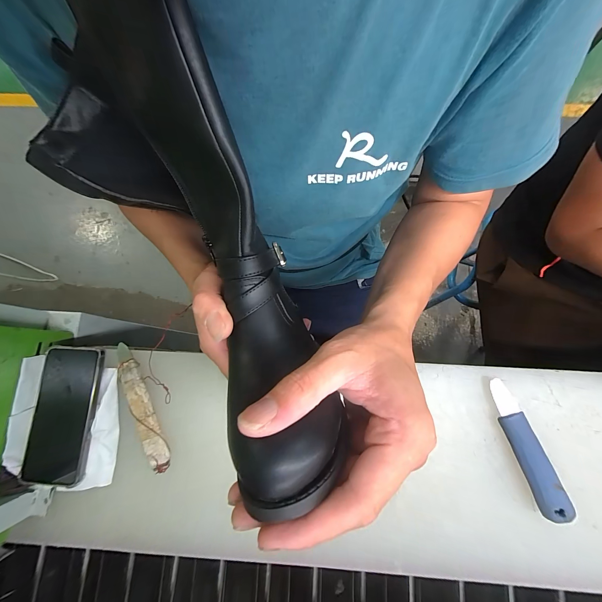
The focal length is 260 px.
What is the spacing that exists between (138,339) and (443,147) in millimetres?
562

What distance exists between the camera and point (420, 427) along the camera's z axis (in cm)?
13.5

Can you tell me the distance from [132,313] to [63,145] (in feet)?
3.71

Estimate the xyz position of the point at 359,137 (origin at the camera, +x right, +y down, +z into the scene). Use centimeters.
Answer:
(4.5, -12.7, 20.2)

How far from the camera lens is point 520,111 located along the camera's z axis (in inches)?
8.06

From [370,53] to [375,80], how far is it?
0.01 meters

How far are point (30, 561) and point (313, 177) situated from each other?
2.007 ft

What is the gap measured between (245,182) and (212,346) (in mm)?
140

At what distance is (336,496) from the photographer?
5.03 inches

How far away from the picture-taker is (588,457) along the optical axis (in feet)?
1.03

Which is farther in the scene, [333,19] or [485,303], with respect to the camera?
[485,303]

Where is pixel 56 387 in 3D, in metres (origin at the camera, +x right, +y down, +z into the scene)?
(-0.345, 0.122, 0.367)

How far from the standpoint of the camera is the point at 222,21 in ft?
0.46

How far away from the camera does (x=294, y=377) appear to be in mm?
141

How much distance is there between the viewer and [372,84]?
171mm

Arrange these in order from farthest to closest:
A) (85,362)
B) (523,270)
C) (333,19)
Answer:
(523,270) > (85,362) > (333,19)

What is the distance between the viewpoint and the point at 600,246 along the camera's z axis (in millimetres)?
331

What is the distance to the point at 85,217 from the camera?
1.26 meters

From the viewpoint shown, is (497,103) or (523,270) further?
(523,270)

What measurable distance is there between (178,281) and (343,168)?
127.2 cm

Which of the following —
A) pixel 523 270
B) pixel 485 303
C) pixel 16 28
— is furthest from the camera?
pixel 485 303

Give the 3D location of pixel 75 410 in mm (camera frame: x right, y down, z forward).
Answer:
(-339, 164, 390)
